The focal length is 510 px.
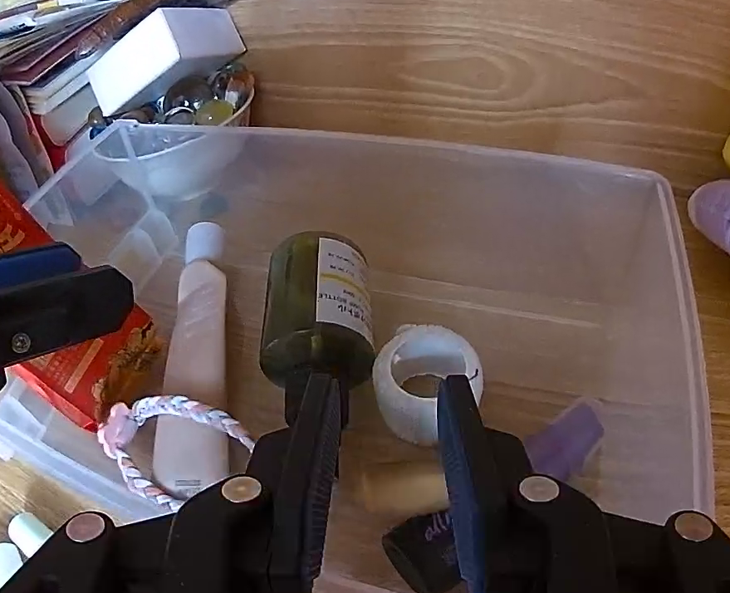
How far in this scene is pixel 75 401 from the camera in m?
0.172

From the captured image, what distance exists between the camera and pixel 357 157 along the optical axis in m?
0.202

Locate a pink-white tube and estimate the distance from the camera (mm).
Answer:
(198, 347), 203 mm

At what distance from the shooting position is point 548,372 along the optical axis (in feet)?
0.652

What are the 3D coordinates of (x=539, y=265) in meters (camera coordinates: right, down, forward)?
(0.075, -0.013, 0.212)

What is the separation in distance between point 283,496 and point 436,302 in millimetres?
160

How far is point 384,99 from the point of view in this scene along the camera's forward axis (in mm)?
298

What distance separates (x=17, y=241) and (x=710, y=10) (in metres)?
0.345

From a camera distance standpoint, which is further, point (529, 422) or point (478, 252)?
point (478, 252)

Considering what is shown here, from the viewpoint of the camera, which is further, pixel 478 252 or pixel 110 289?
pixel 478 252

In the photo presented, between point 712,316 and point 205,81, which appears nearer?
point 712,316

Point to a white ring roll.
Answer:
[426,364]

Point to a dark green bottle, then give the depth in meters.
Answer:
(310, 314), 0.174 meters

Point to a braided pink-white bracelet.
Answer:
(183, 406)

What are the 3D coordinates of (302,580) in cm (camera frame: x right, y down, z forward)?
(-0.9, 4.2, 6.8)

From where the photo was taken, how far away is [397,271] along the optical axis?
242 millimetres

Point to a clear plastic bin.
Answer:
(683, 297)

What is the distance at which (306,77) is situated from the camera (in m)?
0.303

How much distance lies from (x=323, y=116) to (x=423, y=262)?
0.143 m

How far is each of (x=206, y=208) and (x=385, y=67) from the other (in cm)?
13.3

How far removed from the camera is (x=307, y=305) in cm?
17.6

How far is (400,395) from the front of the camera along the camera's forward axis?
0.170 metres
